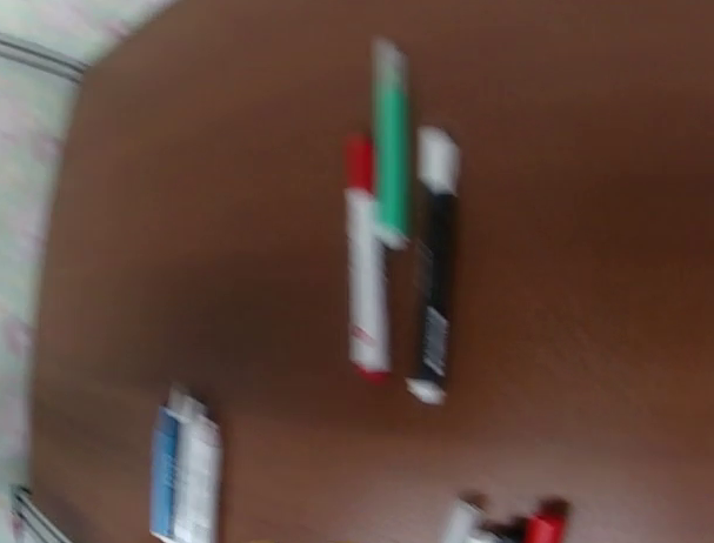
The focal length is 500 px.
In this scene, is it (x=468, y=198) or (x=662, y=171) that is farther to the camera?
(x=468, y=198)

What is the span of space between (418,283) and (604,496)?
0.515ft

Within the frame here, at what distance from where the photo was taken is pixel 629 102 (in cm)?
22.5

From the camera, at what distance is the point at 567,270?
0.773 ft

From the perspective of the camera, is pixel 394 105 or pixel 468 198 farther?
pixel 394 105

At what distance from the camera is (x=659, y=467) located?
19.0 centimetres

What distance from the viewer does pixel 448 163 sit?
0.272m

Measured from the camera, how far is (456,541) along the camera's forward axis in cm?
23.4

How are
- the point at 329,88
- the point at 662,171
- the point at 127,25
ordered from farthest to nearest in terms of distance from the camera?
the point at 127,25
the point at 329,88
the point at 662,171

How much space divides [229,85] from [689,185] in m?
0.375

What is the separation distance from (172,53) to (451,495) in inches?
20.35

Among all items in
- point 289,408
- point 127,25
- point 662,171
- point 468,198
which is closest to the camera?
point 662,171

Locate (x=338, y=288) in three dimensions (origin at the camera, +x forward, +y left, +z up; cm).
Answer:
(31.2, 1.2, -1.1)

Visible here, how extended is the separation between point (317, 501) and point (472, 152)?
0.234m

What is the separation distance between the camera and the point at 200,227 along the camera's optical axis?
0.402 meters

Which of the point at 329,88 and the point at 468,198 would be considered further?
the point at 329,88

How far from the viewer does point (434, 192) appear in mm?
270

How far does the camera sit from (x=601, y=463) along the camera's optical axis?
20.7 cm

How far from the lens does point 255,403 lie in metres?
0.335

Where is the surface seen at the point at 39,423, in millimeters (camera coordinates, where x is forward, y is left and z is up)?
(561, 440, -207)

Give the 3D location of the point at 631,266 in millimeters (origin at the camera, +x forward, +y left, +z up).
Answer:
(217, -136, 5)

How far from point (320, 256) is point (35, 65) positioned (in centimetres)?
69.1

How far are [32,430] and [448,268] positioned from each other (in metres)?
0.646
